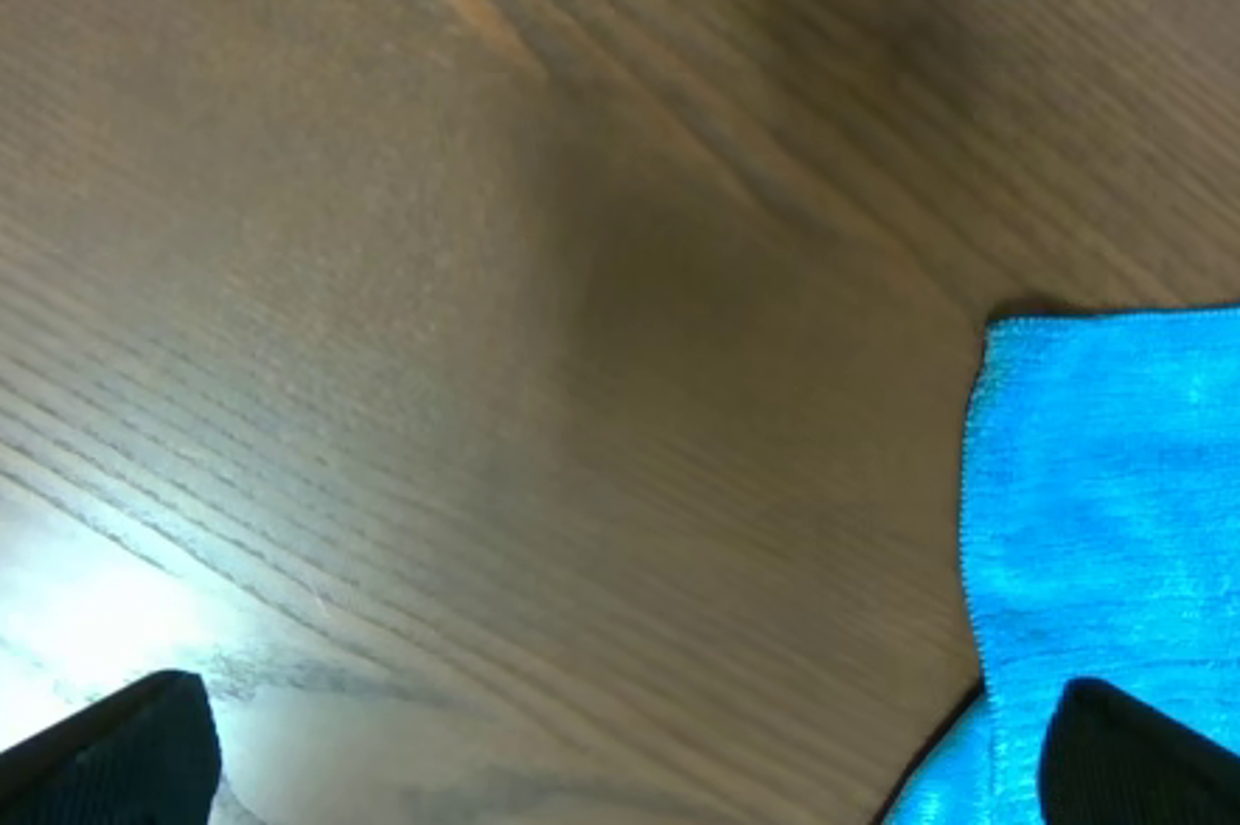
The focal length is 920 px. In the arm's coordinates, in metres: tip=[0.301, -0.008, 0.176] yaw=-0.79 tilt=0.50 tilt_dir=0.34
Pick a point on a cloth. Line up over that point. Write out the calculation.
Cloth: pixel (1210, 492)
Going straight down, the gripper lands at: (478, 501)
Error right in the picture ~ 0.264 m
Error up in the picture ~ -0.002 m
Picture right, in the arm's axes = (cos(yaw), sin(yaw)) = (cos(-0.79), sin(-0.79)) = (0.704, -0.710)
Picture up, in the arm's axes = (-sin(yaw), cos(yaw)) = (0.710, 0.704)
Move = error right * picture right + error up * picture up = 0.264 * (0.704, -0.710) + (-0.002) * (0.710, 0.704) = (0.184, -0.189) m
Target = tip + move = (0.301, -0.008) + (0.184, -0.189) = (0.485, -0.197) m
Length of the move = sqrt(0.184**2 + (-0.189)**2) = 0.264 m
Lined up before moving (within 0.02 m)? 0.264 >= 0.02, so no
